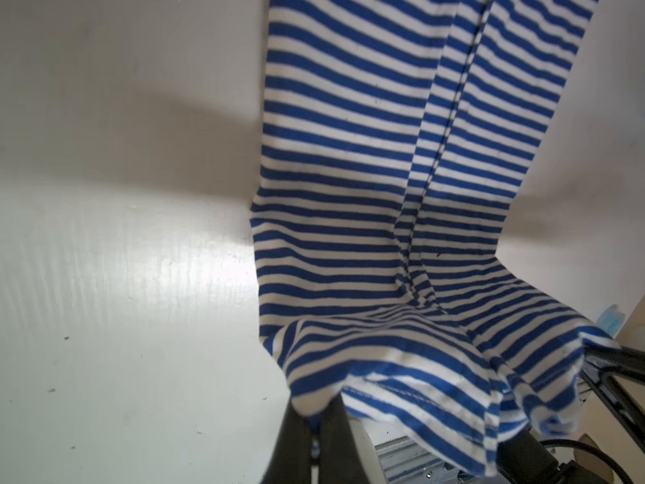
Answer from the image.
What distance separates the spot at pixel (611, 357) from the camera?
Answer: 0.177 m.
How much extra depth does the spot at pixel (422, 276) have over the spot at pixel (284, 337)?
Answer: 0.084 m.
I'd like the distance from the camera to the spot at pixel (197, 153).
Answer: 0.127 m.
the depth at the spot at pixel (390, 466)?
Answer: 0.326 m.
